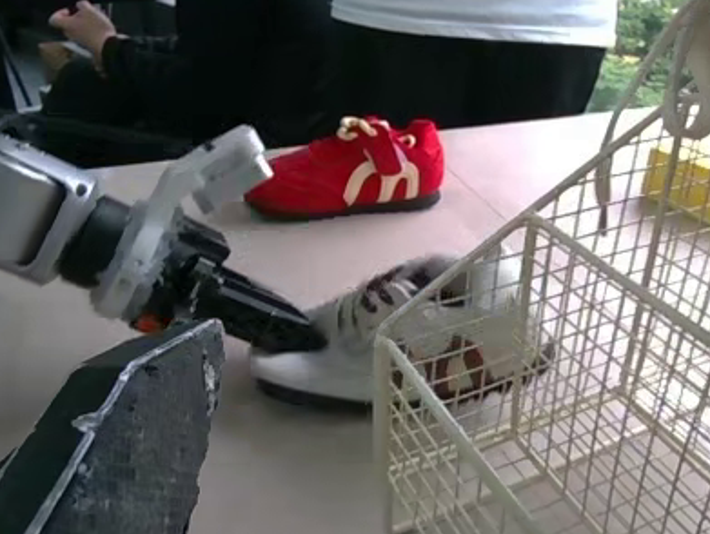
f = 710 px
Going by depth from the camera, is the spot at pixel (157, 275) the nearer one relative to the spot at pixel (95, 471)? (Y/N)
N

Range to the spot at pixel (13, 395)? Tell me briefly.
0.403 m or so.

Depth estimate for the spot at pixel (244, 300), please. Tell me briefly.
Roughly 0.378 m.

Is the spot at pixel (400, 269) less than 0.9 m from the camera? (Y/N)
Y

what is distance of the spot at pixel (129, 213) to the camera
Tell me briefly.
It's about 0.370 m away.

